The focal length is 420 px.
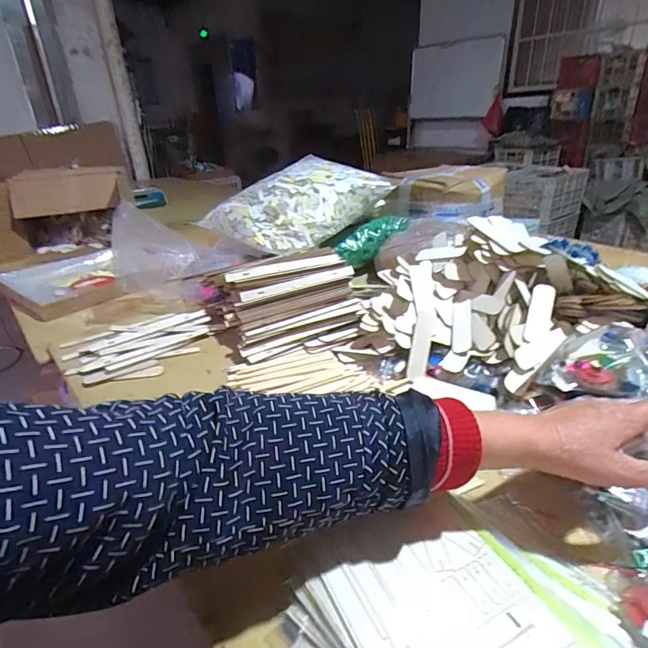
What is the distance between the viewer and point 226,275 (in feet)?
2.32

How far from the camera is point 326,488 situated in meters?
0.29

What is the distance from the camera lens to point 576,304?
58.4 centimetres

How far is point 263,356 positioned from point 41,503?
440mm

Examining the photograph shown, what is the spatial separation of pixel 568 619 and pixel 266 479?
228 millimetres

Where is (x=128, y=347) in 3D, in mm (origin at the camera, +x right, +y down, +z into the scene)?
(-316, 38, 684)

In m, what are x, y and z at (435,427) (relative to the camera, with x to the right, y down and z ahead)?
(0.082, 0.077, 0.312)

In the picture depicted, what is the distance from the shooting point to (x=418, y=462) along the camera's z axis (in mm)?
305

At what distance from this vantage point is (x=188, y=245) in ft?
2.52

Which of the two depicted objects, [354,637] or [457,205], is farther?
[457,205]

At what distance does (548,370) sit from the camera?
1.672 feet

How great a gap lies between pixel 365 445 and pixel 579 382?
1.098 ft

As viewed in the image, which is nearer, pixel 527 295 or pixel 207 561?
pixel 207 561

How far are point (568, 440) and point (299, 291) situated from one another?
1.503ft

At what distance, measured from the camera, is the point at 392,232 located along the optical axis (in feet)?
3.02

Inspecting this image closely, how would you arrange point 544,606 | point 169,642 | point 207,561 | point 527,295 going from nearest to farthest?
1. point 207,561
2. point 544,606
3. point 527,295
4. point 169,642

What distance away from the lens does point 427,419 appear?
12.42 inches

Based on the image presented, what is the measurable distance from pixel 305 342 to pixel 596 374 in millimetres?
388

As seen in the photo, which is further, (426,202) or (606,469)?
(426,202)

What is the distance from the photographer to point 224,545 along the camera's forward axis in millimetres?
264

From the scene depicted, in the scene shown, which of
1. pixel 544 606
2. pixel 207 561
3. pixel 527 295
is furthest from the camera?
pixel 527 295

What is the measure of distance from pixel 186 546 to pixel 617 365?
0.49 meters

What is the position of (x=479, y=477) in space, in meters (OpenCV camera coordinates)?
(0.159, 0.157, 0.431)
